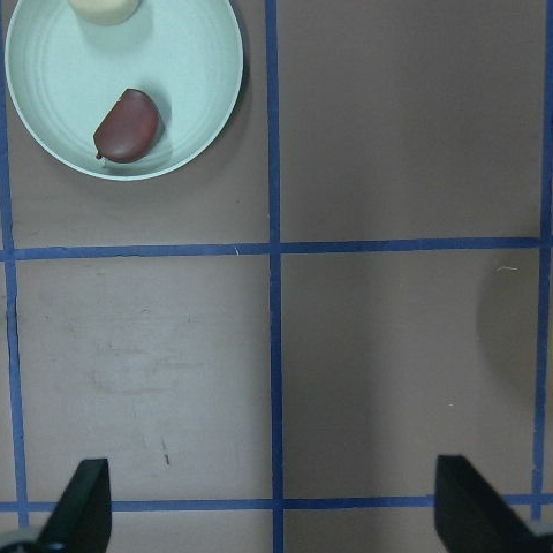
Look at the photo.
For the fingers to line up with the plate at (69,66), the hand should shift 0.151m to the left.
In the end effector frame, the vertical misalignment between the approach axis and the plate at (69,66) is 0.210m up.
